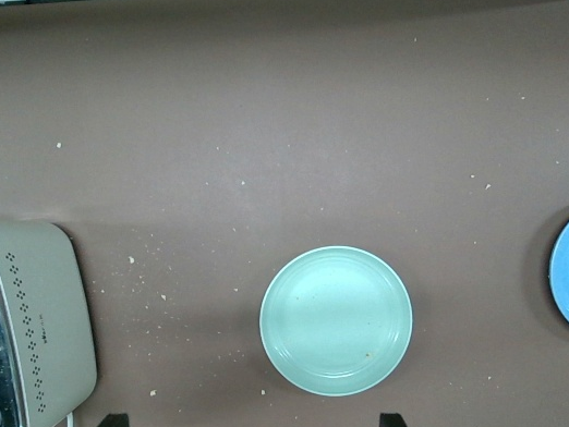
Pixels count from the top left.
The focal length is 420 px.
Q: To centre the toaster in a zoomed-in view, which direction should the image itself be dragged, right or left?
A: Right
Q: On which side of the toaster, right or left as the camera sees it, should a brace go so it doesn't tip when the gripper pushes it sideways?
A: Left
